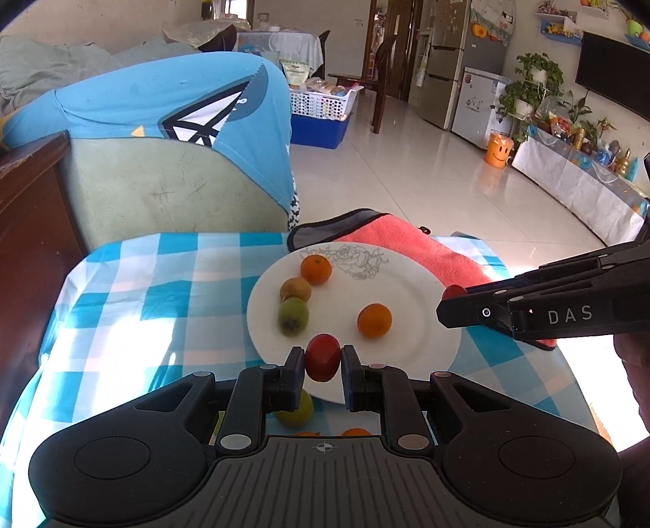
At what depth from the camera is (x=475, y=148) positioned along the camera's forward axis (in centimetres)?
229.1

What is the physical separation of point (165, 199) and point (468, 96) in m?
2.913

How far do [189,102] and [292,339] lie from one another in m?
0.279

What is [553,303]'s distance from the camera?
0.305 feet

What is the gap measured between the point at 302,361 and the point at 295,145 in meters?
1.761

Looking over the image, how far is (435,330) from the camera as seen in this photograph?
0.891 ft

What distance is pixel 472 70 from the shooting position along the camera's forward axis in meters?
2.064

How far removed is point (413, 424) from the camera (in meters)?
0.066

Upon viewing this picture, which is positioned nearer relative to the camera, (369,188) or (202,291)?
(202,291)

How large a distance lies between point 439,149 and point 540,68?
4.003 feet

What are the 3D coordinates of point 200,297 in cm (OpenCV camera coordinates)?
(-13.2, 1.8, 30.1)

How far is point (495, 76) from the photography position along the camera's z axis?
183.2cm

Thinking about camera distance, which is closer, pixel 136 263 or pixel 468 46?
pixel 136 263

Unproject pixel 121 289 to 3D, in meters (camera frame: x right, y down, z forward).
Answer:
(-0.241, 0.010, 0.299)

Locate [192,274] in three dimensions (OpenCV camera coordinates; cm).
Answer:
(-15.4, -0.7, 32.7)

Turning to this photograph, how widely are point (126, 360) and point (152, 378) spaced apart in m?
0.039

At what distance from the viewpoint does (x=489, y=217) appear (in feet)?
4.201

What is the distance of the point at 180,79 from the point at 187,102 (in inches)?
1.17

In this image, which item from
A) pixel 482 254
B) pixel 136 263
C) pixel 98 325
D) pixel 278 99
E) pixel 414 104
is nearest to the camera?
pixel 98 325

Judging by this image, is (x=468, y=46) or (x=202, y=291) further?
(x=468, y=46)

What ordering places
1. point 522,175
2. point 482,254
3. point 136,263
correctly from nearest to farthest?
point 136,263 → point 482,254 → point 522,175

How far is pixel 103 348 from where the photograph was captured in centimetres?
23.5

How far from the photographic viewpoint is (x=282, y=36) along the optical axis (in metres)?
1.715
